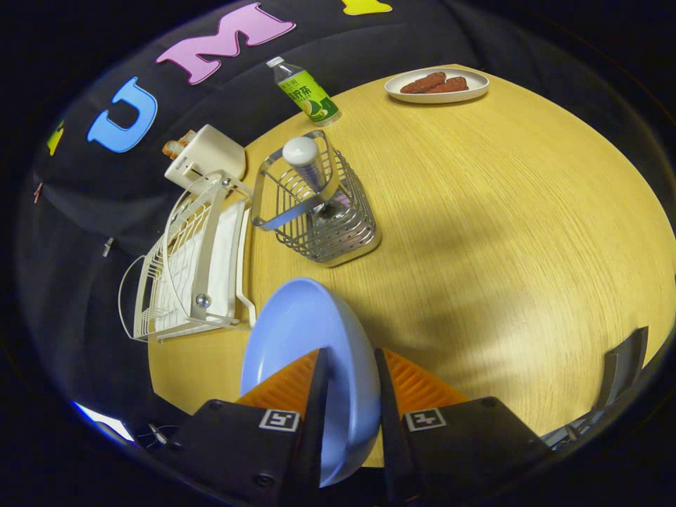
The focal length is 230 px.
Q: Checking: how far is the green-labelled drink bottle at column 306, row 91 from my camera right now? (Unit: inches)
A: Roughly 11.9 in from the viewpoint.
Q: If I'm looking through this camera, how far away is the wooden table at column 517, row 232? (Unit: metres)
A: Roughly 0.145 m from the viewpoint.
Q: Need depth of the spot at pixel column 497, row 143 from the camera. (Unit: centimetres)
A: Its depth is about 18.8 cm.
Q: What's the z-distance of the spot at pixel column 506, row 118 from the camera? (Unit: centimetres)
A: Somewhere near 19.5 cm.
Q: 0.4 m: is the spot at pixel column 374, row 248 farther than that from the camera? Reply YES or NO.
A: NO.
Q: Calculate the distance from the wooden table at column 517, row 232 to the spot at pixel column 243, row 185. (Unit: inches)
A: They're about 14.4 in apart.
